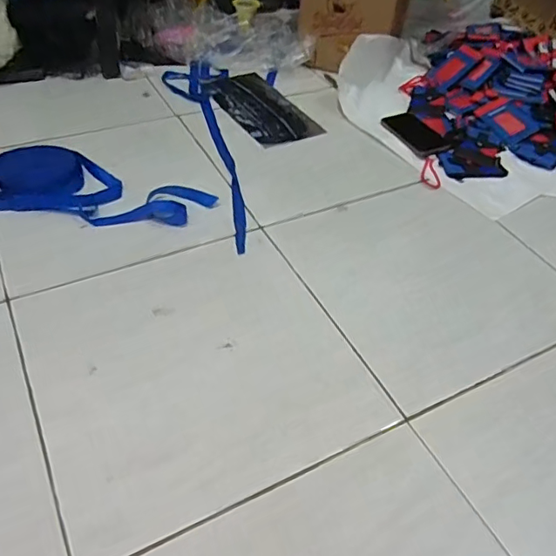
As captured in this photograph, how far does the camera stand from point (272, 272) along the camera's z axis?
818mm

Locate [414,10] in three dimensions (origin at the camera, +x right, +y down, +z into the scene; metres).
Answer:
(0.378, -0.743, 1.449)

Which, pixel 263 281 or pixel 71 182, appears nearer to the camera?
pixel 263 281

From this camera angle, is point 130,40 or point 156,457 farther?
point 130,40

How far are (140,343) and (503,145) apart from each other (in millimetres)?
868

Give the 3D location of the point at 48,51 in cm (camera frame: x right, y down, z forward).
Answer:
(-49.8, -49.0, 113.3)

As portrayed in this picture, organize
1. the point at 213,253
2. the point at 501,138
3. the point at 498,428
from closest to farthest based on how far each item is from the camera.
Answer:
the point at 498,428 → the point at 213,253 → the point at 501,138

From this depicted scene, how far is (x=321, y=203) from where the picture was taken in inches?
37.12

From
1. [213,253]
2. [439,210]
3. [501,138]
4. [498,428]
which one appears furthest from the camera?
[501,138]

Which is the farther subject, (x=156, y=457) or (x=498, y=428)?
(x=498, y=428)

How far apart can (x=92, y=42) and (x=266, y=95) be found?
1.314ft

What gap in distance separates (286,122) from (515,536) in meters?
0.861

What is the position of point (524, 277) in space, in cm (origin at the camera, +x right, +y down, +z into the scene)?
(40.5, -0.1, 86.1)

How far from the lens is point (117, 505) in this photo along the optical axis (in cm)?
55.7

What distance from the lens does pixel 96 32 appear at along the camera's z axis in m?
1.158

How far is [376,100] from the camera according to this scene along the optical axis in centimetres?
118.6

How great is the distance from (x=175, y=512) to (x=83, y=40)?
1029mm

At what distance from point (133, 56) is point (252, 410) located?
0.981 m

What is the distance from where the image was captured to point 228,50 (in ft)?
4.343

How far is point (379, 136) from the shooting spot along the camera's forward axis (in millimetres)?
1111

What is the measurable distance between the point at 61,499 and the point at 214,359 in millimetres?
238

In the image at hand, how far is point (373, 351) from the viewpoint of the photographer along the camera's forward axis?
0.722m

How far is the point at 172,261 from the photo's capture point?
0.828m
